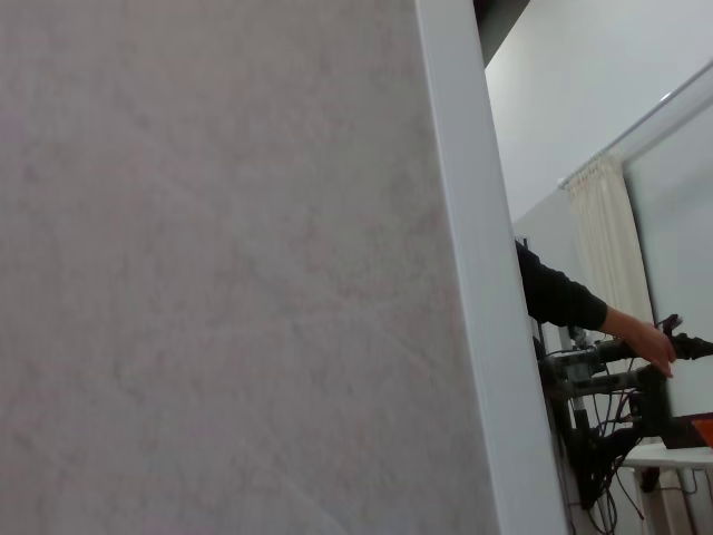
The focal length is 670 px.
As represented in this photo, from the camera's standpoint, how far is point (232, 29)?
0.65 m

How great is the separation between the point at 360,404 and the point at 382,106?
285 mm

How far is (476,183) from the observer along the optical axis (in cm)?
64.7

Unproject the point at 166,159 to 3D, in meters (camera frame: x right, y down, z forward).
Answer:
(-0.177, -0.098, 0.610)

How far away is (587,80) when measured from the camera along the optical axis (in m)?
3.58

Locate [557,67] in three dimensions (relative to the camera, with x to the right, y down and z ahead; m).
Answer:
(1.100, -1.146, 3.863)

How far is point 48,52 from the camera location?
618mm

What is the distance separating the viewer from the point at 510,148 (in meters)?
4.33

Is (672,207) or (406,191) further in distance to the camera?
(672,207)

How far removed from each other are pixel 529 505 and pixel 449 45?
0.44 meters

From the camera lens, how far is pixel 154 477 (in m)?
0.56

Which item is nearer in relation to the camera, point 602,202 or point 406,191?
point 406,191

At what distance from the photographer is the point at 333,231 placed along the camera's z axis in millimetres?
624

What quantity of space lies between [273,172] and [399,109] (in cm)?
14.0

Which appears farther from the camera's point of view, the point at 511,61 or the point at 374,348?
the point at 511,61

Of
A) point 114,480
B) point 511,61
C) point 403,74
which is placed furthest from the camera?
point 511,61

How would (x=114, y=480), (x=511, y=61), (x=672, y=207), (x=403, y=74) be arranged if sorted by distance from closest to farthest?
(x=114, y=480)
(x=403, y=74)
(x=672, y=207)
(x=511, y=61)

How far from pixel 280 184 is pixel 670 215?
9.462ft

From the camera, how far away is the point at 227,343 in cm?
58.7

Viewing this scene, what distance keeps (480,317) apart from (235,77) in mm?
321

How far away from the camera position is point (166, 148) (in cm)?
61.2

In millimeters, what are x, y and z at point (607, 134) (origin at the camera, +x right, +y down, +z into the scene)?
(1215, -672, 3391)

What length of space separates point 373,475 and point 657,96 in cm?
295.8
